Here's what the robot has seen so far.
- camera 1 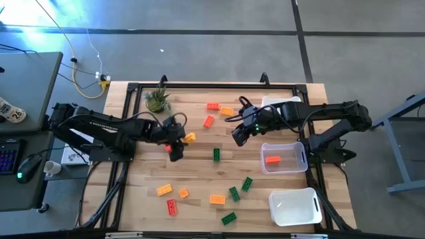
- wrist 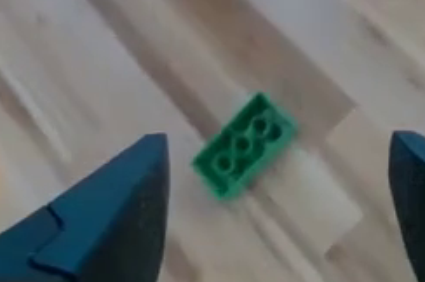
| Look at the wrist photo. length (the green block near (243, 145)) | 0.065 m |
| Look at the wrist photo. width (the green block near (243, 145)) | 0.035 m |
